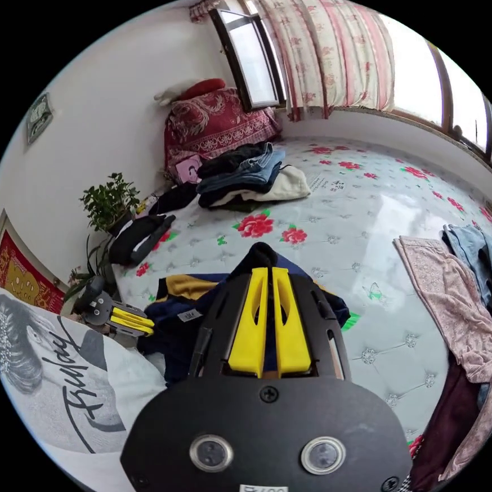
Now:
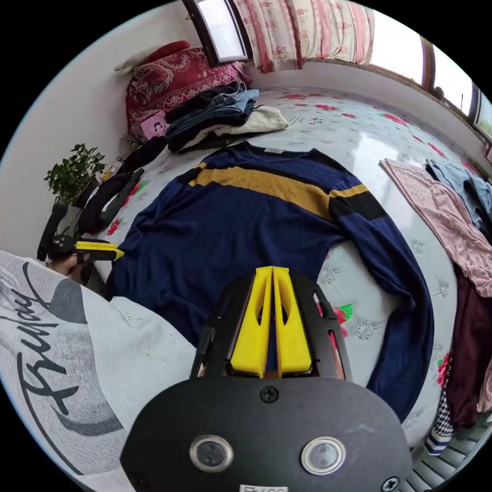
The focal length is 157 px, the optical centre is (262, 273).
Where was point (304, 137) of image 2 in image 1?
[324, 208]
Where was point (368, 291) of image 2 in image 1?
hidden
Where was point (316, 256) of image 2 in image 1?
hidden
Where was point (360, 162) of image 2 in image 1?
[374, 243]
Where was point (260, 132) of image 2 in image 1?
[283, 200]
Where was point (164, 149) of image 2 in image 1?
[195, 198]
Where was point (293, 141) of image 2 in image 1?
[312, 214]
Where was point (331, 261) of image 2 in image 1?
hidden
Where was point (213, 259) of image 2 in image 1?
hidden
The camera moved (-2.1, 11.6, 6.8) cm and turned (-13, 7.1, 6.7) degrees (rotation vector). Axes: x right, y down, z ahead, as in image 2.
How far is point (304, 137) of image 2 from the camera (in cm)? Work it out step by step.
In image 1: (324, 208)
Lens distortion: too large to triangulate
Depth ≈ 47.1 cm
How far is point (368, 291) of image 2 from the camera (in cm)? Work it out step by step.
In image 1: hidden, so can't triangulate
Depth ≈ 24.9 cm
